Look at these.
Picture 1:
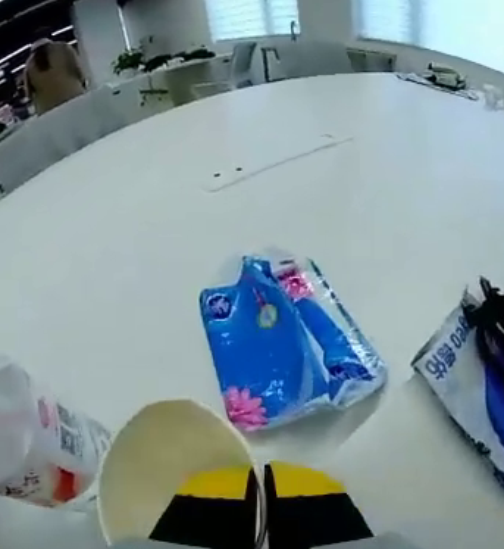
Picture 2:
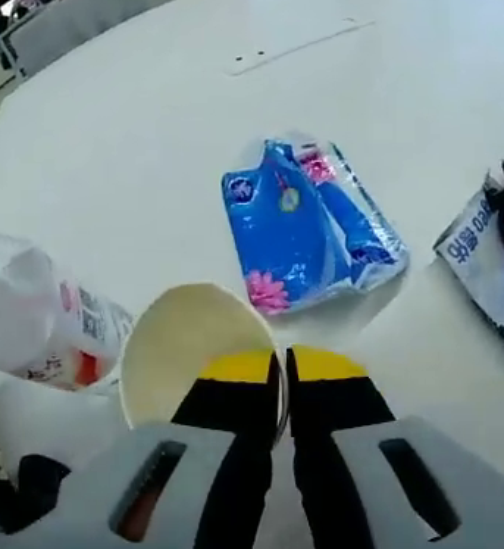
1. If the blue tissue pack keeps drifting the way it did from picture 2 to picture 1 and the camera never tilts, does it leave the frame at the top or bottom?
bottom
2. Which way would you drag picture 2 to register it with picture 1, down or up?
down
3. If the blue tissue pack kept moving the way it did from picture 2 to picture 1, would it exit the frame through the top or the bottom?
the bottom
